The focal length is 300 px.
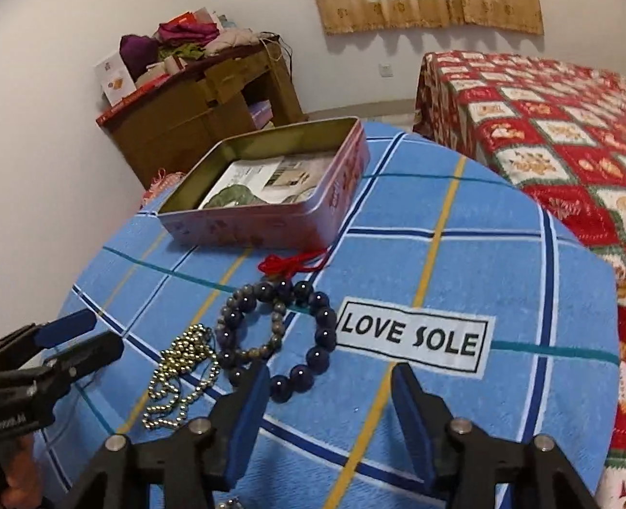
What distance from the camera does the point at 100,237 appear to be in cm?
111.6

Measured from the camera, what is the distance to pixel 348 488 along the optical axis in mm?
108

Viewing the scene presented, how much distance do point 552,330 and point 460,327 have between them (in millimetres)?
54

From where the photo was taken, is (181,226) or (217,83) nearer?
(181,226)

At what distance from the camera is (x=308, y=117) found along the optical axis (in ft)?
7.170

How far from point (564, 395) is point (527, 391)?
2.1 centimetres

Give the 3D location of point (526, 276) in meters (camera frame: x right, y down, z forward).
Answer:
(0.124, 0.008, 0.140)

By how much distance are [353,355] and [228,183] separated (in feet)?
0.958

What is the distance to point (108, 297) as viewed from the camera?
0.957 ft

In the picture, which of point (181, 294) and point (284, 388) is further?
point (181, 294)

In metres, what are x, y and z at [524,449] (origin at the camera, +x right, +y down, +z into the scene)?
(0.059, 0.052, 0.053)

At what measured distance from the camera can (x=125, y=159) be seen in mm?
1261

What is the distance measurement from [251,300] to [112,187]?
56.00 inches

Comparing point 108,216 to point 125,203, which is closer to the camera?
point 108,216

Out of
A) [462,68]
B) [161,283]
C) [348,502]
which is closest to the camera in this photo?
[348,502]

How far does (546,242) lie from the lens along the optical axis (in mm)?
143

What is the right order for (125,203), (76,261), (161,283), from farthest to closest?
(125,203)
(76,261)
(161,283)

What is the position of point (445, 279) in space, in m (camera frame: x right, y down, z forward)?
(0.082, 0.014, 0.170)

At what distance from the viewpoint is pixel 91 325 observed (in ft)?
0.622

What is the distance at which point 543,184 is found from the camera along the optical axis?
23.2 cm

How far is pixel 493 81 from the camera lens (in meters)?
0.506

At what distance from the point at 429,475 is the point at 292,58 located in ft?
7.683

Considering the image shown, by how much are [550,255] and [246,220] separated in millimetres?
225
